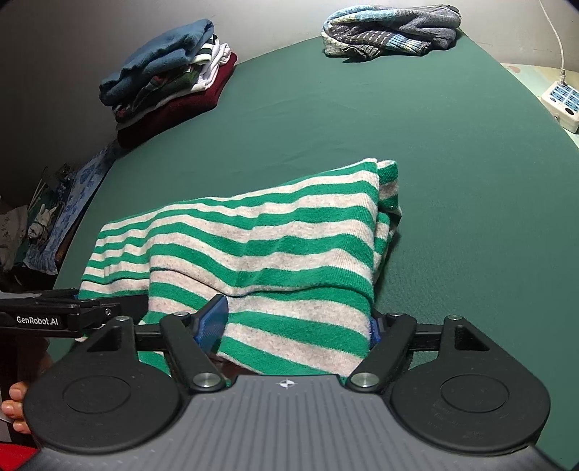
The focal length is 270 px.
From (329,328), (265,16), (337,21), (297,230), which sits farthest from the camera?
(265,16)

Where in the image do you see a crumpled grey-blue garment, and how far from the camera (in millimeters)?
[391, 28], 312 millimeters

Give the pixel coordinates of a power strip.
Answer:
(562, 101)

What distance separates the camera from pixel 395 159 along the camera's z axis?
0.21 meters

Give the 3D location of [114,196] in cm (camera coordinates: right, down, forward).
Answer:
(-31.1, -6.9, 41.2)

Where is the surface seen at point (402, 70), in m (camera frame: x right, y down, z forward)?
(0.157, -0.224, 0.294)

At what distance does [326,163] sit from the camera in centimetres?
24.3

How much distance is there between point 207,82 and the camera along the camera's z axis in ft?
1.37

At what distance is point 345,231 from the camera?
0.13m

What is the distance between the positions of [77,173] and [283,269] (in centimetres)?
95.3

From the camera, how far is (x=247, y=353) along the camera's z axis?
110mm

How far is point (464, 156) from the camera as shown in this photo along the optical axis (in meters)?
0.19

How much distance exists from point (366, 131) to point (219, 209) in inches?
6.51

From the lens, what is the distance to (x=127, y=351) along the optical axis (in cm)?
6.1

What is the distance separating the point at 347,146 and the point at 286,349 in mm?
202

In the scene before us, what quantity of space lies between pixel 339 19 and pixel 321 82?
14.7cm

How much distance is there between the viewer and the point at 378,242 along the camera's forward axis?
150mm

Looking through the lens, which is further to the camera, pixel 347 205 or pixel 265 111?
pixel 265 111

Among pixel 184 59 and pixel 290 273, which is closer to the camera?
pixel 290 273
